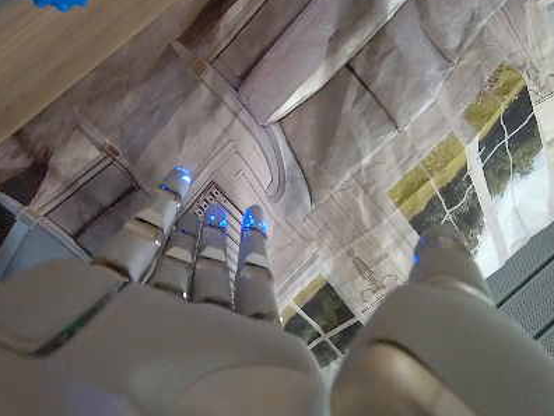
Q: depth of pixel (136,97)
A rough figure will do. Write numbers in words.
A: Forty-eight centimetres.
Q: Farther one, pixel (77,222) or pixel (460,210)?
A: Pixel (460,210).
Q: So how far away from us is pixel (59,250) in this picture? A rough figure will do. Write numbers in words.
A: Forty-nine centimetres.
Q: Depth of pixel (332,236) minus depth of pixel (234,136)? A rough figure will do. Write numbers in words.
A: Thirteen centimetres.
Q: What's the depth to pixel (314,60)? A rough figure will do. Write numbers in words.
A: Fifty-seven centimetres.
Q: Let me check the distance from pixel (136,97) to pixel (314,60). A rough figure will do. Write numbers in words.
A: Thirty centimetres.
